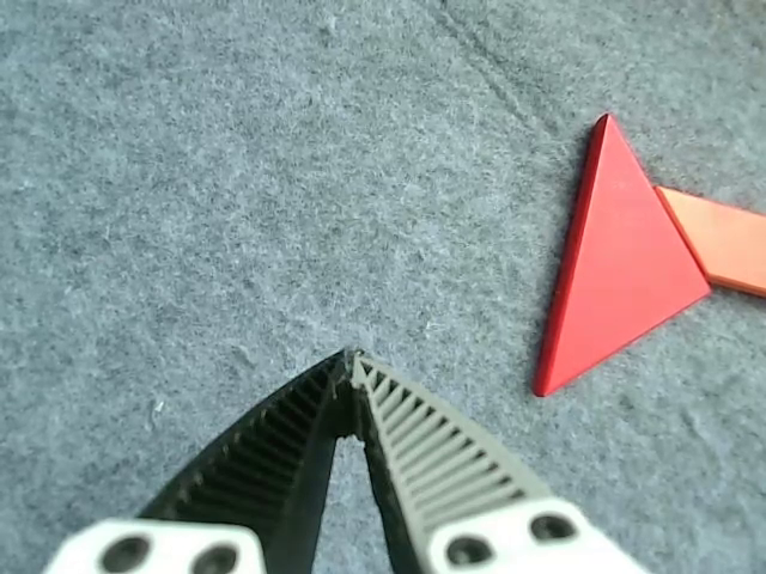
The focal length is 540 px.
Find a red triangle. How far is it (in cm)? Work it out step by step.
Position in the image: (631, 274)
Endpoints: (565, 253), (708, 287)
Apparent size = √((708 − 565)² + (287 − 253)²) = 147 px
Actual size ≈ 4.7 cm
Distance = focal length × actual size ÷ apparent size = 540 × 4.7 ÷ 147 = 17.3 cm
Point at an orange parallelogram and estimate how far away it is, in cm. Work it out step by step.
Position in the image: (724, 236)
Endpoints: (702, 270), (721, 205)
Apparent size = √((721 − 702)² + (270 − 205)²) = 68 px
Actual size ≈ 2.4 cm
Distance = focal length × actual size ÷ apparent size = 540 × 2.4 ÷ 68 = 19.1 cm
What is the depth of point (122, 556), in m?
0.072
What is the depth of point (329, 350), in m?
0.167
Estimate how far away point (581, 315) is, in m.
0.168
